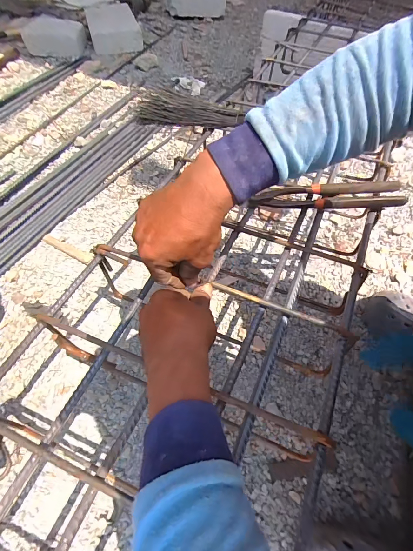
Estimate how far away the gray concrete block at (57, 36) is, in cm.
121.4
